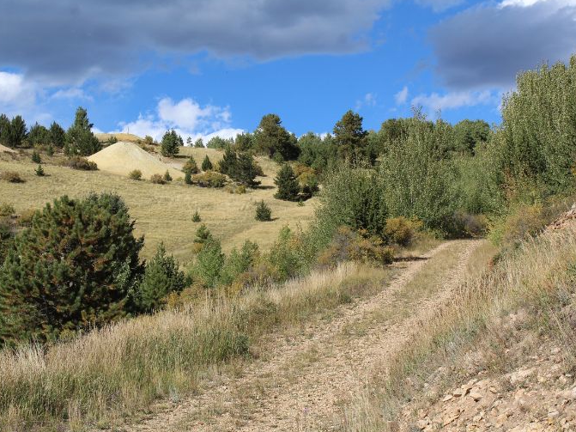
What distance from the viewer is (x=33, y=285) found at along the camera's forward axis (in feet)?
49.7

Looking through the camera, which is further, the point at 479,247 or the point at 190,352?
the point at 479,247

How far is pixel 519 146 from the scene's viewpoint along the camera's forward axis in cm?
2585

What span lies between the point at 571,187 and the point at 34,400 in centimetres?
2150

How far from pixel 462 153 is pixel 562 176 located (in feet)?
156

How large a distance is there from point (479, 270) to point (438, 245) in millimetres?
12690

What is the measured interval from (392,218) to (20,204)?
38561 mm

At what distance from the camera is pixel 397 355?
25.9 ft

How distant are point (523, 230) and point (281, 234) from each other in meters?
18.1

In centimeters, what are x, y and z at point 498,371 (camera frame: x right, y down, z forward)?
(202, 149, 544)

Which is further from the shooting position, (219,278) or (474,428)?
(219,278)

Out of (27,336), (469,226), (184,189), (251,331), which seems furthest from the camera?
(184,189)

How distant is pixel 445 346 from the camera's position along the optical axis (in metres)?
6.77

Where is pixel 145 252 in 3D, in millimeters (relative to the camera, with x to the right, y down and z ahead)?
(-10076, 2610, 39443)

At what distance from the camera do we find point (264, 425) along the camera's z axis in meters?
6.64

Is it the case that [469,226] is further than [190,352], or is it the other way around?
[469,226]

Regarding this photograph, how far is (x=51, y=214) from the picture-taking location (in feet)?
53.8

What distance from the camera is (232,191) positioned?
68790 mm

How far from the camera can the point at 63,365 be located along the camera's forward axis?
782 cm

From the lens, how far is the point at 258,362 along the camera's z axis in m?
9.40

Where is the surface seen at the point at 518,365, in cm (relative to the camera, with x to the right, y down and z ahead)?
(220, 142, 539)

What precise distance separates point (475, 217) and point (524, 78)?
9.38m

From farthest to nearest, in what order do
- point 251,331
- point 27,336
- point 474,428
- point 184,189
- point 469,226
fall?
point 184,189 > point 469,226 > point 27,336 > point 251,331 > point 474,428
